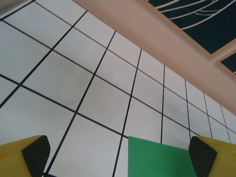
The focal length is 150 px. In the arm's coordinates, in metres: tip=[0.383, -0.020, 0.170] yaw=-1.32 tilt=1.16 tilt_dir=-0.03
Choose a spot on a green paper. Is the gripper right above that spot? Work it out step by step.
Green paper: pixel (158, 162)
Going straight down, the gripper lands at: (59, 169)
Error right in the image ~ 0.192 m
Error up in the image ~ 0.024 m
Image right, in the arm's axes = (cos(yaw), sin(yaw)) = (cos(-1.32), sin(-1.32)) = (0.248, -0.969)
Image up, in the arm's axes = (-sin(yaw), cos(yaw)) = (0.969, 0.248)
Move = error right * image right + error up * image up = 0.192 * (0.248, -0.969) + 0.024 * (0.969, 0.248) = (0.071, -0.180) m
New position = tip + move = (0.383, -0.020) + (0.071, -0.180) = (0.454, -0.200) m
Length of the move = sqrt(0.071**2 + (-0.180)**2) = 0.193 m
Lined up (within 0.02 m)? 0.193 >= 0.02, so no
